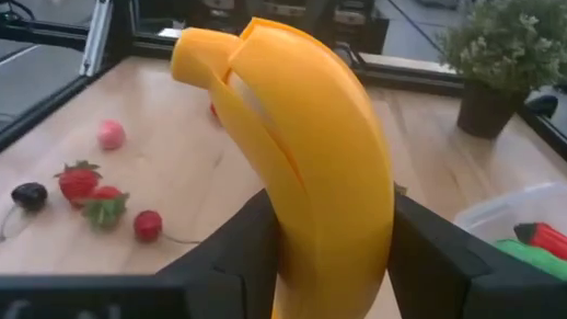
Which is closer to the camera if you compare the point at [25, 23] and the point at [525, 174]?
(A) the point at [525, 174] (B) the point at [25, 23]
(A) the point at [525, 174]

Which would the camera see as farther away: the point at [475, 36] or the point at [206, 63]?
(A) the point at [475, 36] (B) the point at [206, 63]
(A) the point at [475, 36]

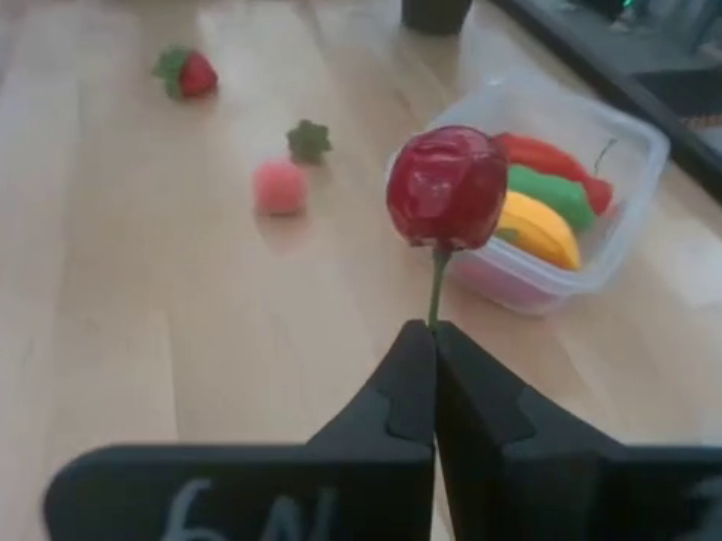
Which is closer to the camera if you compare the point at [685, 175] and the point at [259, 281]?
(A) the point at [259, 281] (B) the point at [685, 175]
(A) the point at [259, 281]

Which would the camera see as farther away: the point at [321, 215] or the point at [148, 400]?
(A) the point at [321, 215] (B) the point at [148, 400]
(A) the point at [321, 215]

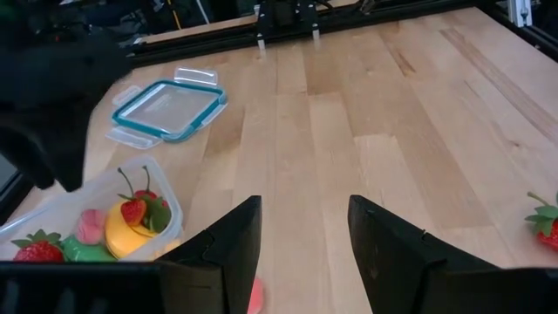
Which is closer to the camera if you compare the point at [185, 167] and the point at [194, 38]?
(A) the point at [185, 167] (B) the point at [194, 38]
(A) the point at [185, 167]

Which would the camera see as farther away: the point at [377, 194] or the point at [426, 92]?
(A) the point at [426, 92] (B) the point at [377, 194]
(A) the point at [426, 92]

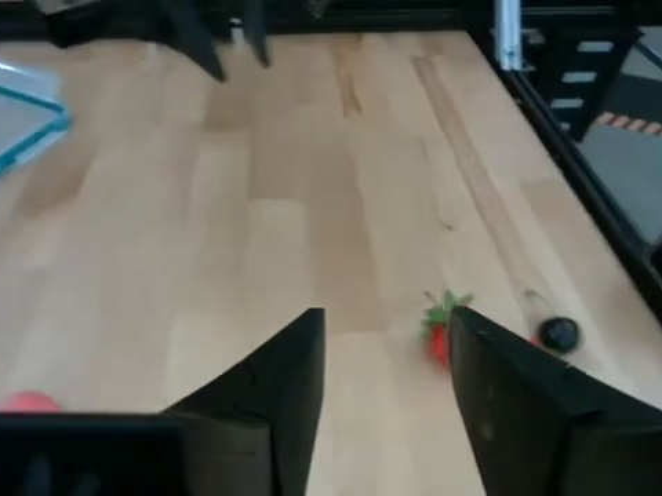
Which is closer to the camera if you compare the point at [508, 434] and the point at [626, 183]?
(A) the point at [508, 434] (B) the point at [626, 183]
(A) the point at [508, 434]

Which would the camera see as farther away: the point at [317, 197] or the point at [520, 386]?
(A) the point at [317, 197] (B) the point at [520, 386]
(A) the point at [317, 197]

